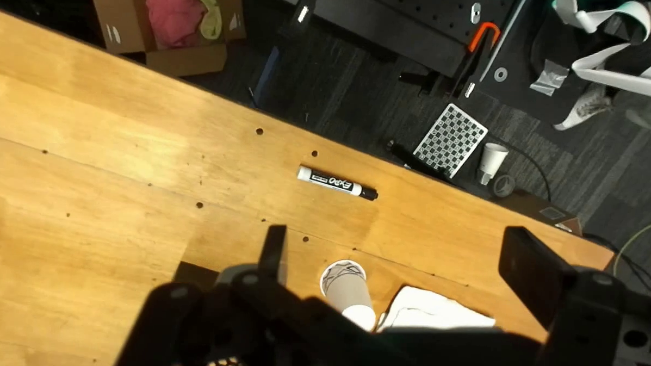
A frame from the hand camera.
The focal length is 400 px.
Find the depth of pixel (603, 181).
Roughly 65.1 inches
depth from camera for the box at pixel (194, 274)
Roughly 22.7 inches
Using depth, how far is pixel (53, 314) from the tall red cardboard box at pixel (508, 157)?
Not visible
